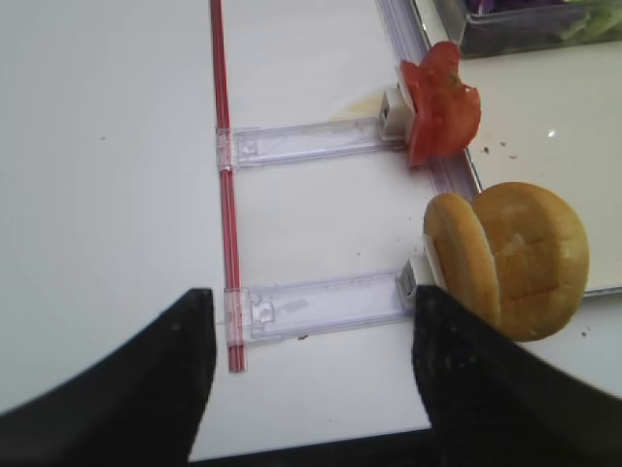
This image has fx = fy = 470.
Which of point (186,181) and point (402,300) is at the greater distance from the camera? Point (186,181) sits farther back.
Compute the depth of point (577,104) in camera coordinates. Its depth is about 405 mm.
Please determine how far apart point (171,350) and point (402,300) are. I get 254 mm.
